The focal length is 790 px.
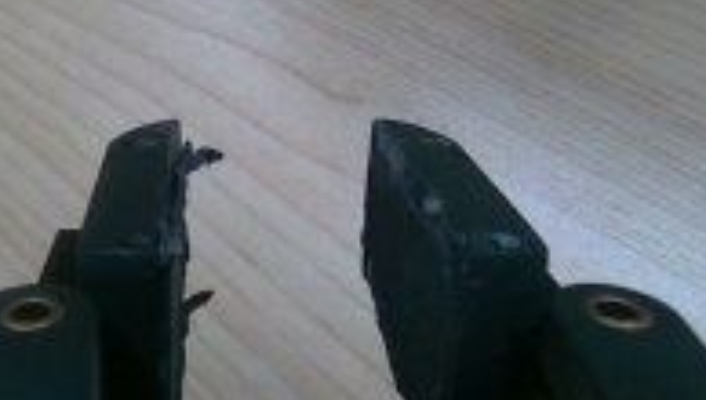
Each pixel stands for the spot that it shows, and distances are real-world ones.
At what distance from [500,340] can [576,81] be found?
106 millimetres

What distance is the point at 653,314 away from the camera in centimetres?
7.7

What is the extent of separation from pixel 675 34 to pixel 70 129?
0.456 feet

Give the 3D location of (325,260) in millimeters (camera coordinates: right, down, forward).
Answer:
(-6, 13, 173)

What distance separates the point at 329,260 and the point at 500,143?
0.04 meters

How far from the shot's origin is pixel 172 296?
0.07 metres

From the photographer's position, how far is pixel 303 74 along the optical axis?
185 millimetres

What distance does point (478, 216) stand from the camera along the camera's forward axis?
8.1 cm

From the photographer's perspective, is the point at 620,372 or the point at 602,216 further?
the point at 602,216

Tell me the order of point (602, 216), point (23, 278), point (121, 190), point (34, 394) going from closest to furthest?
point (34, 394) < point (121, 190) < point (602, 216) < point (23, 278)

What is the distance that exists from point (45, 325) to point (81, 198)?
128mm

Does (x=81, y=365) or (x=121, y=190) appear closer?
(x=81, y=365)

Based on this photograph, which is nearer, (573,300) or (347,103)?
(573,300)

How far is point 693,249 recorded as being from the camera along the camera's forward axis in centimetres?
16.0

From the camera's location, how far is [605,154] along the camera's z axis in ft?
0.55

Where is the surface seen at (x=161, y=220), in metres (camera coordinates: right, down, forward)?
(-0.019, 0.002, 0.078)

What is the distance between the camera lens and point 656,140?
16.7 centimetres

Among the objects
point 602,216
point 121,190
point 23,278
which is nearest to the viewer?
point 121,190

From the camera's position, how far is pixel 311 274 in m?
0.17

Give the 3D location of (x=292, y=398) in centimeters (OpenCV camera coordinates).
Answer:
(-1.3, 4.1, 16.6)

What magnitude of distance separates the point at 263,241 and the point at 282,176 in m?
0.01

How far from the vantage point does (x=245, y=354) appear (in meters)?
0.17

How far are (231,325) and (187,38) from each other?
0.07m
